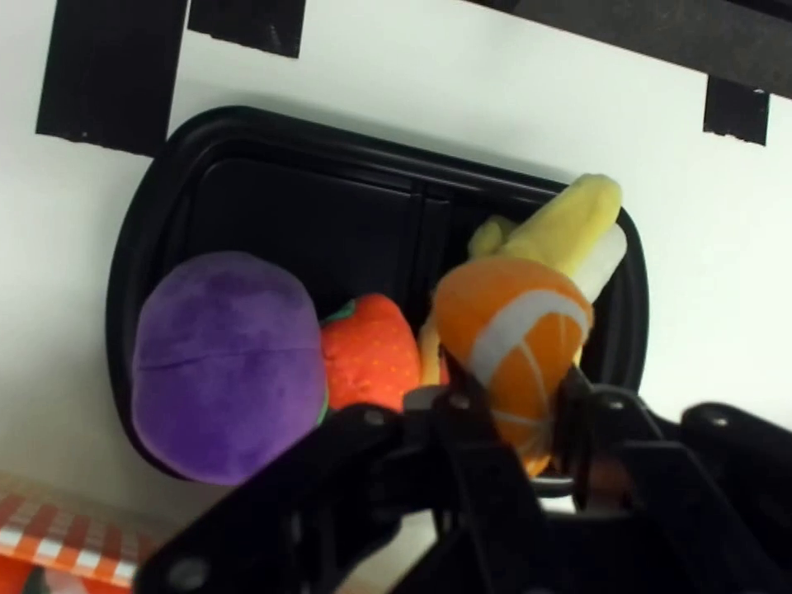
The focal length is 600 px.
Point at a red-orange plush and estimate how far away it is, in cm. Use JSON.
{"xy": [370, 353], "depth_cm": 24.5}
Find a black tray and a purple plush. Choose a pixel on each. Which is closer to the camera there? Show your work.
Black tray: at (352, 207), depth ≈ 29.0 cm
Purple plush: at (228, 349), depth ≈ 19.9 cm
Comparison: 19.9 < 29.0
Answer: purple plush
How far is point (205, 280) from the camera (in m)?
0.209
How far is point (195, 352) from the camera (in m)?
0.198
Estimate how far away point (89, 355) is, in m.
0.260
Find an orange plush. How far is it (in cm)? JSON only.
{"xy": [513, 310], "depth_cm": 15.5}
